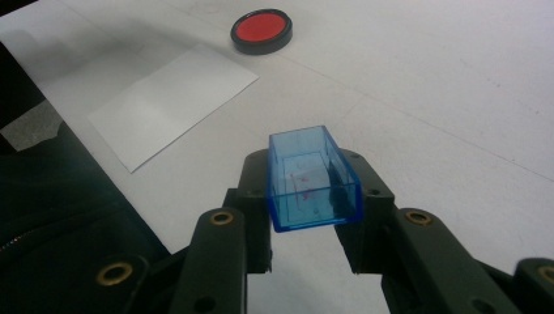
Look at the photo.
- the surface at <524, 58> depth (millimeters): 249
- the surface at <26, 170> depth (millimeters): 272
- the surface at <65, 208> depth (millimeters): 228
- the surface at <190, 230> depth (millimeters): 200
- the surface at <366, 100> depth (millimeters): 246
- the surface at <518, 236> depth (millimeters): 168
